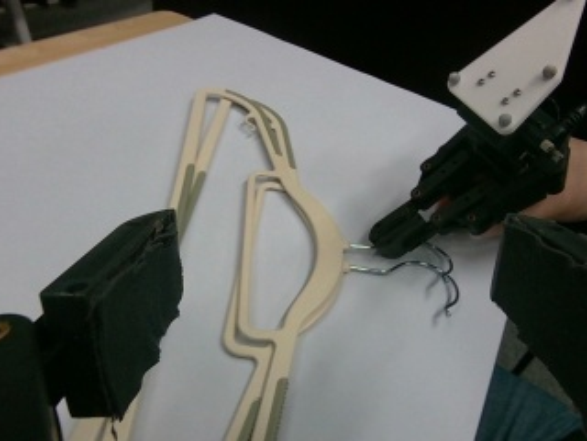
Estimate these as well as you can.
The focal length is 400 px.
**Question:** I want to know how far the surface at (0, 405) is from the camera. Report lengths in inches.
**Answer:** approximately 2.0 inches

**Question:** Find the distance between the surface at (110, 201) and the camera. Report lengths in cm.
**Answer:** approximately 29.9 centimetres

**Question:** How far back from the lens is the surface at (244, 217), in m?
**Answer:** approximately 0.308 metres

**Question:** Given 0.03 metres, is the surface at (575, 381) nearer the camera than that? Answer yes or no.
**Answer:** no

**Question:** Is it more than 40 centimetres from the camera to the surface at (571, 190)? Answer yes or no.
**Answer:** no

